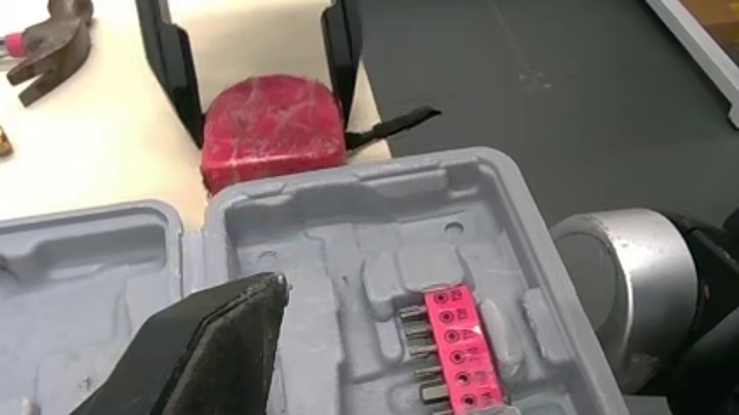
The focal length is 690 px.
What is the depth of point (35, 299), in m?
0.242
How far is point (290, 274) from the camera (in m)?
0.238
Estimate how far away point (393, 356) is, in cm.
22.7
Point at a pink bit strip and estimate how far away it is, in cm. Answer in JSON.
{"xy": [467, 367], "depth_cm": 21.8}
